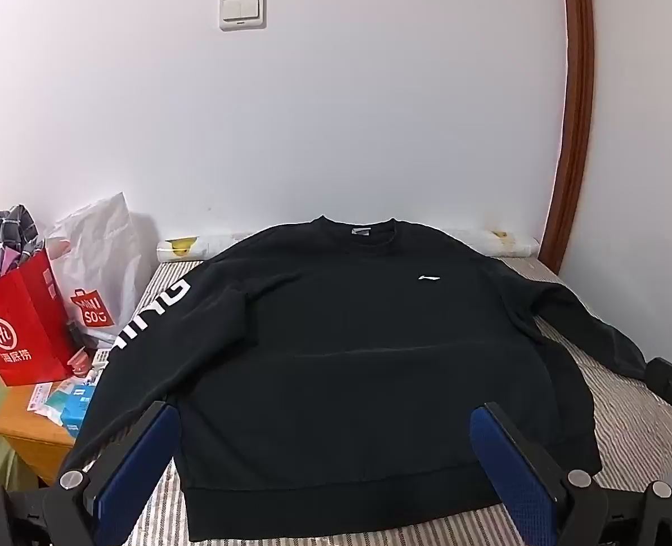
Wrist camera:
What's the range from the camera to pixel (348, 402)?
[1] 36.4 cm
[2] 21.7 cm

[1]

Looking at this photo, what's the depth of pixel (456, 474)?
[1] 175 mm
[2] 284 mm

[2]

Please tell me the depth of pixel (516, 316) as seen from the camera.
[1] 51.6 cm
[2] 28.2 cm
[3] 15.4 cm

[1]

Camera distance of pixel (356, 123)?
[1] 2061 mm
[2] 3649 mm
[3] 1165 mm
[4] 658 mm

[4]

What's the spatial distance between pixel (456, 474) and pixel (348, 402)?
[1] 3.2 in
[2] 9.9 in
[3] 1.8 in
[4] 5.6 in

[4]

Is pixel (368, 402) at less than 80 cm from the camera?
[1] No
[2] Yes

[2]

